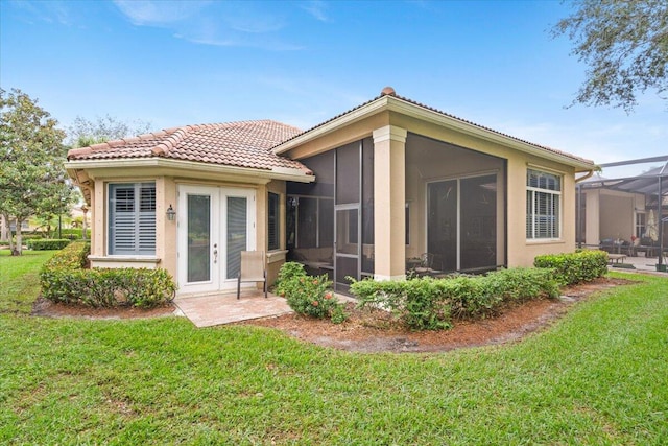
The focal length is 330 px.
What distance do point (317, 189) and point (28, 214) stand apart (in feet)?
70.3

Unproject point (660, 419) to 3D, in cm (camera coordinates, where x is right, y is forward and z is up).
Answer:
(301, 305, -181)

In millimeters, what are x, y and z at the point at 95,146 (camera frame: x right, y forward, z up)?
(-5963, 8266, 1905)

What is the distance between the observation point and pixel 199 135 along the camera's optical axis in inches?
387

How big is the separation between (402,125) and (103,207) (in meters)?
7.09

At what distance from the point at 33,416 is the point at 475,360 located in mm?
4888

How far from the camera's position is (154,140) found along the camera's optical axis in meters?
8.58

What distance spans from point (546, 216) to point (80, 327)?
1335 centimetres

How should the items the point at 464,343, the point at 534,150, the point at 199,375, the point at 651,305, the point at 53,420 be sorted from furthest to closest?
the point at 534,150 > the point at 651,305 > the point at 464,343 > the point at 199,375 > the point at 53,420

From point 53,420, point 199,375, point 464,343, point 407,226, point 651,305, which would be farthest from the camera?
point 407,226

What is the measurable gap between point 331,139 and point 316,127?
1.61 feet

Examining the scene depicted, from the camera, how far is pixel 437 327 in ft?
18.5

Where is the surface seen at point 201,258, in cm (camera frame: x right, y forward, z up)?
(-325, 815, -87)

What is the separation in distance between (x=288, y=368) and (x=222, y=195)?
5.41m

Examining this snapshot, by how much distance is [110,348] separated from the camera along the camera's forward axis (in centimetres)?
475

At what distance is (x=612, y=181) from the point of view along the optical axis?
15672 mm

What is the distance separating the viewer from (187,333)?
533 cm

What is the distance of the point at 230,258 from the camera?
336 inches

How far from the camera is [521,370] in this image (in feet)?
13.4

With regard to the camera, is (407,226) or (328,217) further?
(407,226)

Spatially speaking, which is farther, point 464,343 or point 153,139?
point 153,139

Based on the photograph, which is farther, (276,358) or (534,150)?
(534,150)

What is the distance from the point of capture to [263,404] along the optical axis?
3311 mm
